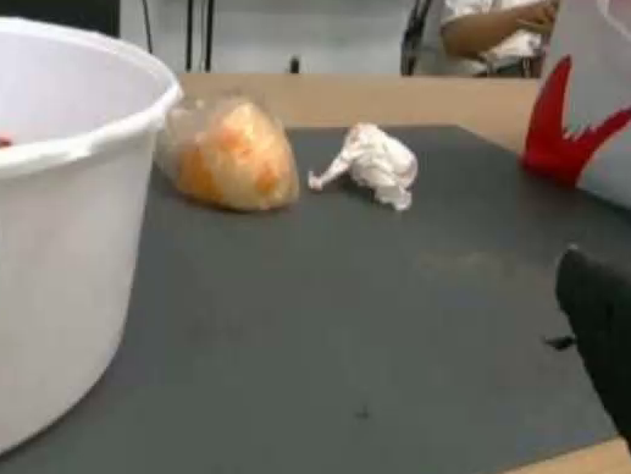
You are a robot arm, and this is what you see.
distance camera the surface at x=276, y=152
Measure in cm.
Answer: Roughly 42.2 centimeters from the viewpoint.
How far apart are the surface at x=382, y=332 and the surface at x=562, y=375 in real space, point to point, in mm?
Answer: Just about 88 millimeters.
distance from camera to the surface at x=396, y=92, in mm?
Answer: I'd say 852 millimeters.
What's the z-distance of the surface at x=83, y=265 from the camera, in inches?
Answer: 8.0 inches or so.
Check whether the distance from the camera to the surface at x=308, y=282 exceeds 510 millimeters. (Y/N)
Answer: N.
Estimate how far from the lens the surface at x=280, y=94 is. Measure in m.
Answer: Maybe 0.746 meters.
